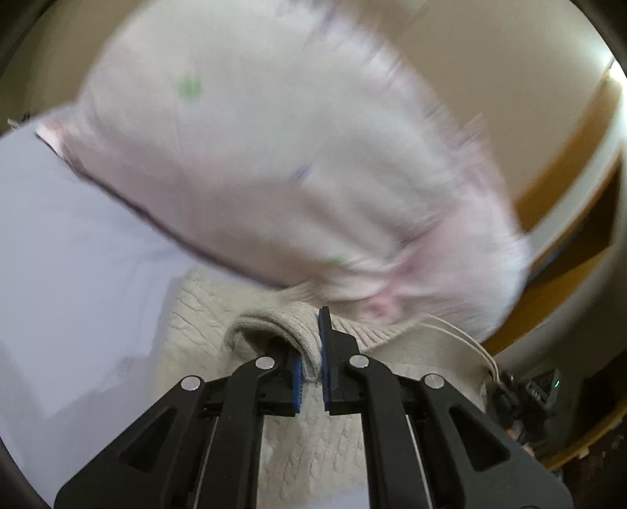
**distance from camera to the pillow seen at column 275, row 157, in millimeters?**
~204 millimeters

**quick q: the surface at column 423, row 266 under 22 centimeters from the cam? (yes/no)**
no

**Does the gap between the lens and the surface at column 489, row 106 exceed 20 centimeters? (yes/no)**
yes

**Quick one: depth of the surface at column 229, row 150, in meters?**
~0.19 meters

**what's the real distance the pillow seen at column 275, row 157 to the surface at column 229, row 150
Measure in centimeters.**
~4 centimeters

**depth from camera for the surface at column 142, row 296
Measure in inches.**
~7 inches

